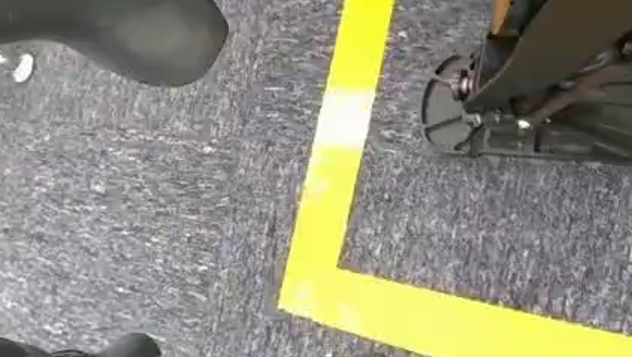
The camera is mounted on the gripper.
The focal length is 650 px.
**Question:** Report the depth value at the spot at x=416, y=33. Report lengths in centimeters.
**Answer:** 69.1 cm

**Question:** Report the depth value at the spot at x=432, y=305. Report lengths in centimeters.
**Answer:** 61.8 cm

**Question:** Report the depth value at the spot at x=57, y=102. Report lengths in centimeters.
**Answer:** 96.5 cm

